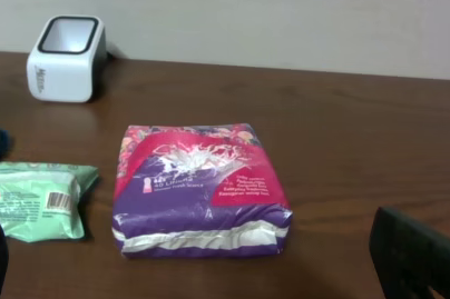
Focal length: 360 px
Which border of the frame, right or left, lies nearest the mint packet at 21,193?
=> Left
To close the sideways distance to the mint packet at 21,193, should the arm shift left or right as seen by the wrist camera?
=> Left
